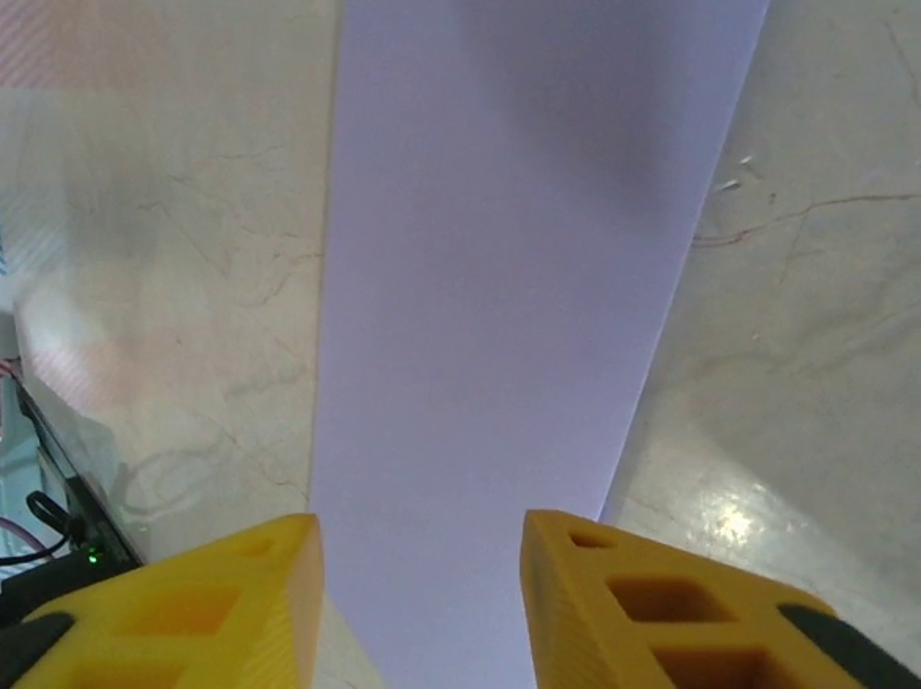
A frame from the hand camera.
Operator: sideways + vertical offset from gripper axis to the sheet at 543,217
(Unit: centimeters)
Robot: Move 2.4 centimeters to the right and 3.7 centimeters up.
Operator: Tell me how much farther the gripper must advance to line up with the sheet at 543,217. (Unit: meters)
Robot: Close to 0.046 meters.
